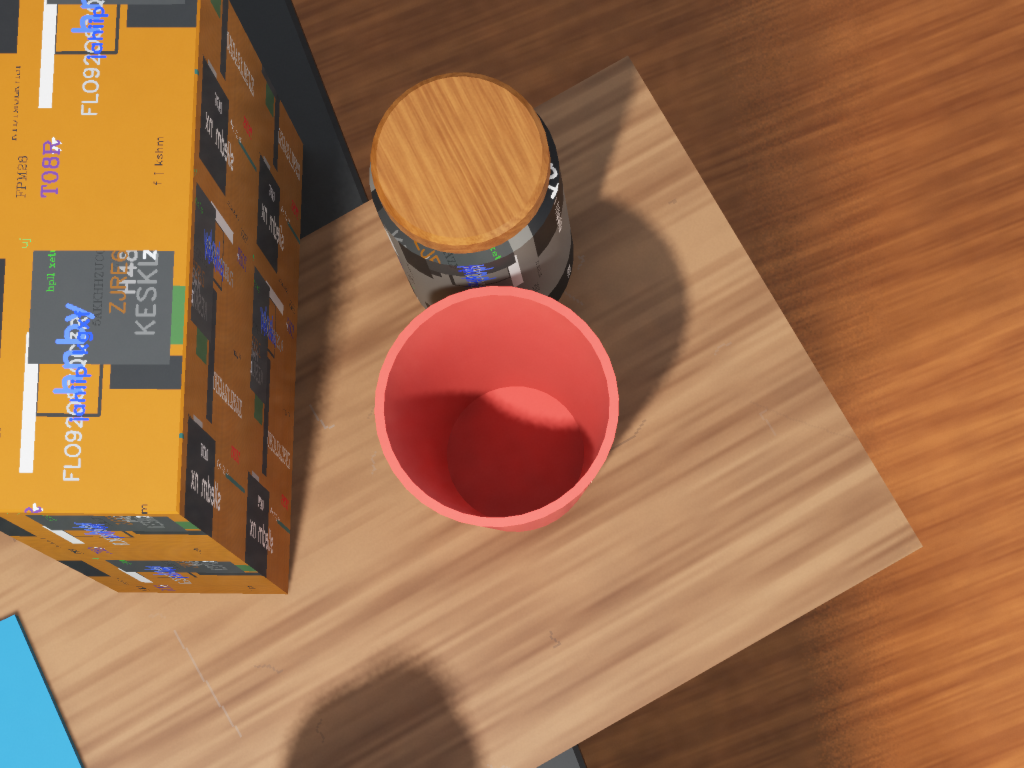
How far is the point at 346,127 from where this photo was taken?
5.617ft

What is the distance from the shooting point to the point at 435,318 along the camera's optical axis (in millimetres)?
875

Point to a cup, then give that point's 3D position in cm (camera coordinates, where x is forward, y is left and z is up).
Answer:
[497,408], at (96.4, 0.5, -0.9)

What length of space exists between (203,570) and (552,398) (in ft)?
0.489

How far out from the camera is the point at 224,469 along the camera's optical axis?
2.711 feet

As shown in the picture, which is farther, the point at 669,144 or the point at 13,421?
the point at 669,144

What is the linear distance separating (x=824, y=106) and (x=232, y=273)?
0.913 meters

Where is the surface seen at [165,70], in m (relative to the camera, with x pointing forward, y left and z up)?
(0.777, 0.100, 0.091)

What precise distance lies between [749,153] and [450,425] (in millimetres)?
769

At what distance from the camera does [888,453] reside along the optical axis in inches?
65.02

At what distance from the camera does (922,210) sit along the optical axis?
1.678 meters

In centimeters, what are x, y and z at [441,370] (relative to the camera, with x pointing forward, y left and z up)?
(91.7, 2.4, 0.5)

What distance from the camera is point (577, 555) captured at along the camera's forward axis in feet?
3.138

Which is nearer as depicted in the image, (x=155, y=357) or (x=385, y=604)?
(x=155, y=357)

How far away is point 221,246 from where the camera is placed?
81.9cm

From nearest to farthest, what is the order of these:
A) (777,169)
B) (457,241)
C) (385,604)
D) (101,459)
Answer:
(101,459)
(457,241)
(385,604)
(777,169)

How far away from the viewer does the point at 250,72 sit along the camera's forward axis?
2.856 ft

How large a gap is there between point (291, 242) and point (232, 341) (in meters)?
0.129
